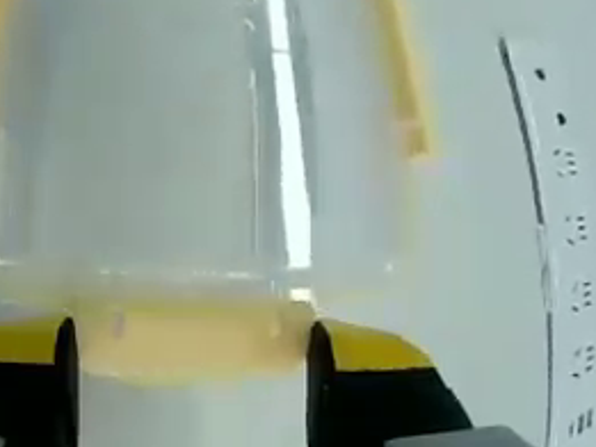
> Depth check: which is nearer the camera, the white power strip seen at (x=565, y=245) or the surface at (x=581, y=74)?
the white power strip seen at (x=565, y=245)
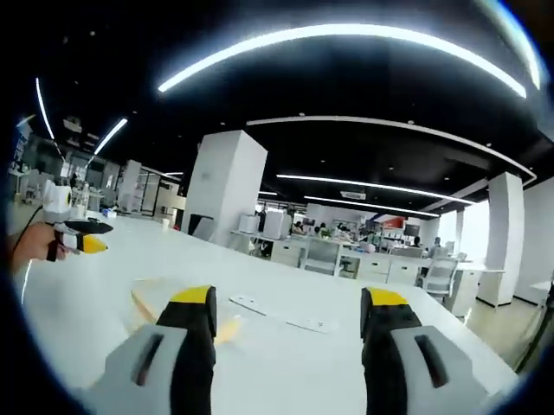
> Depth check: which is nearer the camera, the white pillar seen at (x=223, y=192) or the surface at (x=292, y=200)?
the white pillar seen at (x=223, y=192)
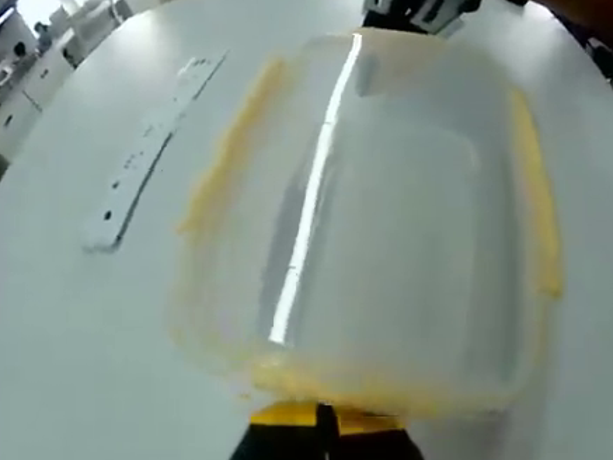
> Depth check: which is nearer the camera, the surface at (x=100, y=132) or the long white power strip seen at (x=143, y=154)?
the long white power strip seen at (x=143, y=154)
